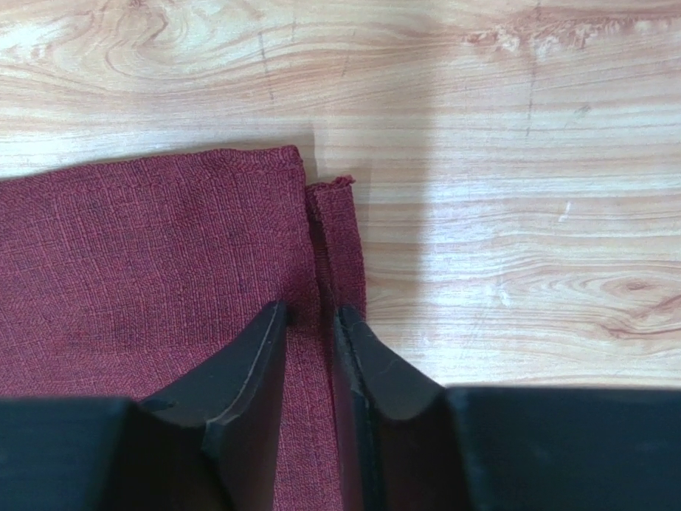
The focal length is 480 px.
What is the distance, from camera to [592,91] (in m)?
0.13

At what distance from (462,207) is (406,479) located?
10.7 cm

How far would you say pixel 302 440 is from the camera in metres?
0.17

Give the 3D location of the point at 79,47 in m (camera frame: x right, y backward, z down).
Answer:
(-0.075, -0.131, -0.060)

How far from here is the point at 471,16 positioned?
4.91 inches

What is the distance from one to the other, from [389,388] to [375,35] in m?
0.09

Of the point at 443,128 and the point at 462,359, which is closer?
the point at 443,128

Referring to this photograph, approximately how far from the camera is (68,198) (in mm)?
142

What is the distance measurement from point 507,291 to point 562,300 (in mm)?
17

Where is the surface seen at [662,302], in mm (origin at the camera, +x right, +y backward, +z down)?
(97, -149, 14)

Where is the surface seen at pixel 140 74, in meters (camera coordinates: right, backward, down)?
(-0.058, -0.133, -0.052)

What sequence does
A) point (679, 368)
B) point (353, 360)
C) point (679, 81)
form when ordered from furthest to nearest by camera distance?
point (679, 368), point (679, 81), point (353, 360)

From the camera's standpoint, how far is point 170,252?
0.15 m

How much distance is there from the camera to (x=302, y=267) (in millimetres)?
145

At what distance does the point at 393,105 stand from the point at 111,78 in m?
0.08

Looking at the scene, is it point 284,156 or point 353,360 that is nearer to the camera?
point 353,360

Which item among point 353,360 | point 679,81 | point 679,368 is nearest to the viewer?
point 353,360

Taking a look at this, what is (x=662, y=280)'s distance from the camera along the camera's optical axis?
5.76 inches

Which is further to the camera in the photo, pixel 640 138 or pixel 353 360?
pixel 640 138

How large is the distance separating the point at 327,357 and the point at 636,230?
0.10 metres

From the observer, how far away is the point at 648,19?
0.12m

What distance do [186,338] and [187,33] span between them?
0.09m

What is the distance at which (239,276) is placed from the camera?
148 mm
